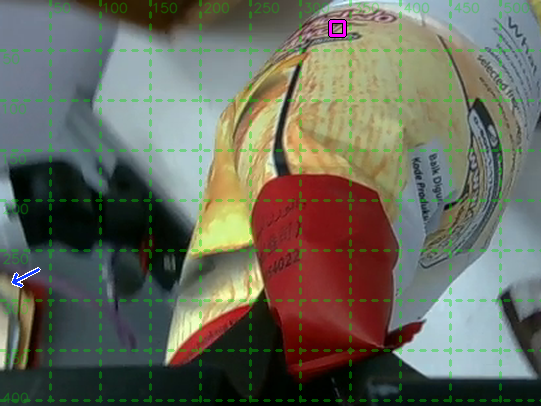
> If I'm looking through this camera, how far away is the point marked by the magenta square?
0.141 meters
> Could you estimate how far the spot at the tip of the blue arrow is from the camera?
0.773 meters
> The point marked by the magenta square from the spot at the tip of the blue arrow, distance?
0.762 meters
